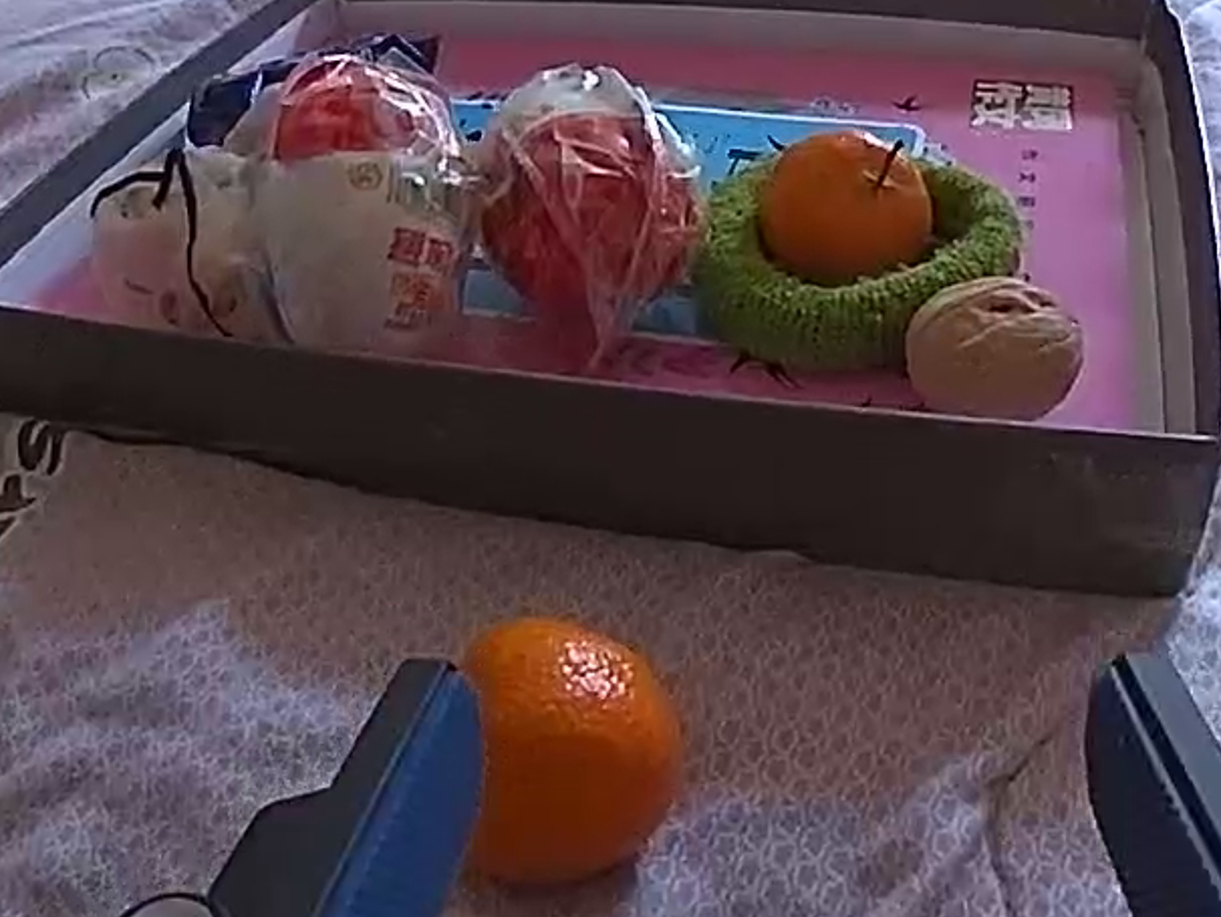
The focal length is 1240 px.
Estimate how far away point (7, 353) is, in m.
0.253
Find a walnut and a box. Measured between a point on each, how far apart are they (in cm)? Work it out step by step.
Walnut: at (996, 339), depth: about 23.4 cm
Box: at (603, 454), depth: about 22.8 cm
Gap in the image plane: about 7.7 cm
Depth gap = 23.4 - 22.8 = 0.6 cm
Total distance = sqrt(gap in the image plane^2 + depth gap^2) = sqrt(7.7^2 + 0.6^2) = 7.7 cm
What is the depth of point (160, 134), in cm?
34.6
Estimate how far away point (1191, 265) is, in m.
0.271
